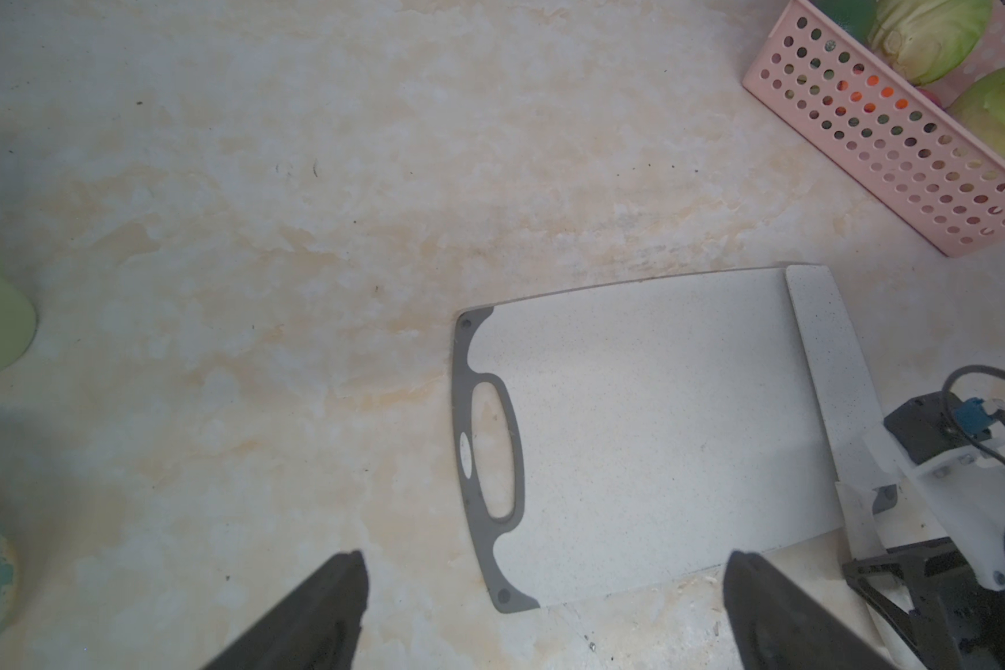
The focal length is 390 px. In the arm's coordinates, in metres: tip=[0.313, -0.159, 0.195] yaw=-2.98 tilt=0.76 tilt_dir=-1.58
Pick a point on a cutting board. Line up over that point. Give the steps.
Cutting board: pixel (656, 427)
Spot straight below the gripper: (487, 491)
Error right in the image ≈ 0.124 m
Error up in the image ≈ 0.041 m
Image right, in the arm's axes = (cos(yaw), sin(yaw)) = (cos(-2.98), sin(-2.98)) = (-0.987, -0.161)
Image up, in the arm's axes = (-sin(yaw), cos(yaw)) = (0.161, -0.987)
Move = error right * image right + error up * image up = 0.124 * (-0.987, -0.161) + 0.041 * (0.161, -0.987) = (-0.116, -0.060) m
New position = tip + move = (0.313, -0.159) + (-0.116, -0.060) = (0.197, -0.219) m
Length of the move = sqrt((-0.116)^2 + (-0.060)^2) = 0.131 m
Lined up to begin with (within 0.02 m)? 0.131 >= 0.02, so no
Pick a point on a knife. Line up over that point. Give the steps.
Knife: pixel (829, 362)
Spot straight below the gripper: (487, 491)
Error right in the image ≈ 0.280 m
Error up in the image ≈ 0.091 m
Image right, in the arm's axes = (cos(yaw), sin(yaw)) = (cos(-2.98), sin(-2.98)) = (-0.987, -0.161)
Image up, in the arm's axes = (-sin(yaw), cos(yaw)) = (0.161, -0.987)
Move = error right * image right + error up * image up = 0.280 * (-0.987, -0.161) + 0.091 * (0.161, -0.987) = (-0.262, -0.135) m
New position = tip + move = (0.313, -0.159) + (-0.262, -0.135) = (0.051, -0.294) m
Length of the move = sqrt((-0.262)^2 + (-0.135)^2) = 0.295 m
Lined up to begin with (within 0.02 m)? 0.295 >= 0.02, so no
